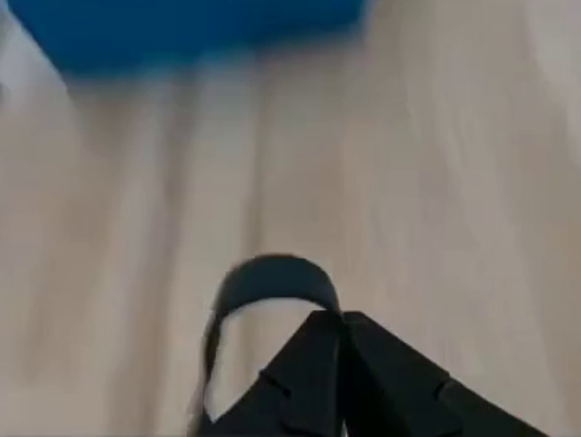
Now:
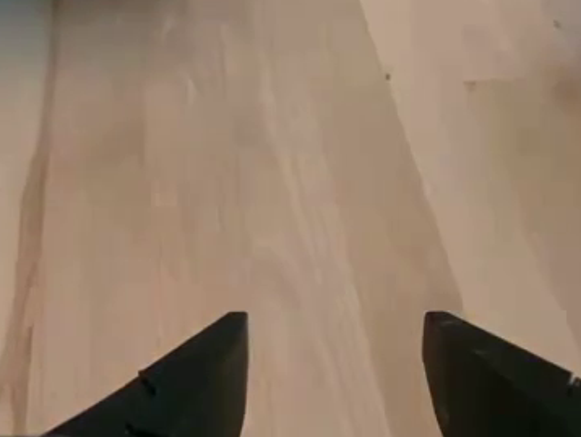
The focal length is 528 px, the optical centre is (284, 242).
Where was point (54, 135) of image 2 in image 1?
[267, 170]
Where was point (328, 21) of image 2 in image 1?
[504, 64]
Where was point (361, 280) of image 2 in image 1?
[544, 304]
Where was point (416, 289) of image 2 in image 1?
out of view
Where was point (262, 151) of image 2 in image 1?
[445, 184]
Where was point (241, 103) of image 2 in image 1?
[424, 141]
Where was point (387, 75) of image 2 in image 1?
[564, 112]
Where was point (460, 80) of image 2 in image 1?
out of view
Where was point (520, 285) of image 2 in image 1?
out of view
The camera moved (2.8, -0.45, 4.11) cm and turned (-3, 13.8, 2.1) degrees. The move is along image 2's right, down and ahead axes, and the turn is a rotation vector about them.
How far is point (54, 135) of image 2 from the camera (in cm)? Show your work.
In image 1: (267, 170)
Lens distortion: small
With the camera's turn undone = (267, 170) rotated by (3, -13.8, -2.1) degrees = (132, 141)
Disparity in x = 132 - 54 = 78 px
Pixels from centre = 132 - 284 = -152 px
Depth = (focal length · move right - pixels from centre · move ahead) / disparity = (528 · 2.8 - (-152) · 4.11) / 78 = (1478.4 - (-624.72)) / 78 = 2103.12 / 78 = 27.0 cm
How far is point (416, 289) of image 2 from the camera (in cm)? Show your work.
In image 1: out of view, so can't triangulate
Depth by eye ≈ 23.7 cm
